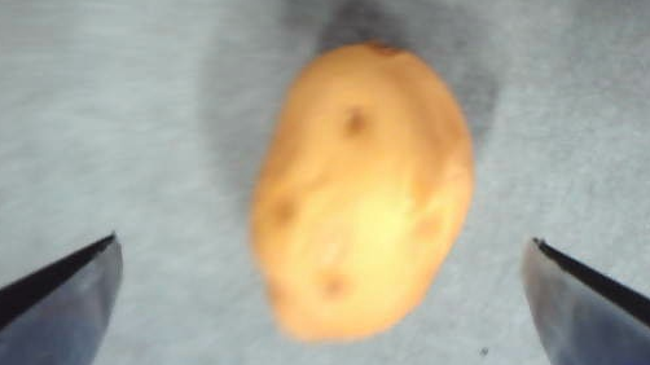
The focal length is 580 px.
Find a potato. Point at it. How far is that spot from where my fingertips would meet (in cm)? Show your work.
Where the fingertips would meet: pixel (332, 250), depth ≈ 13.4 cm
Potato: pixel (364, 190), depth ≈ 16.1 cm
Forward = object depth - fingertip depth = 16.1 - 13.4 = 2.7 cm
Right of the fingertips ≈ 0.9 cm
Down from the fingertips ≈ -1.1 cm
Total distance = √(forward² + right² + down²) = √(2.7² + 0.9² + (-1.1)²) = 3.1 cm
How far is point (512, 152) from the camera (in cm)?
21.2
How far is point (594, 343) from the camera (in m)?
0.105
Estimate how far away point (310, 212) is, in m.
0.166
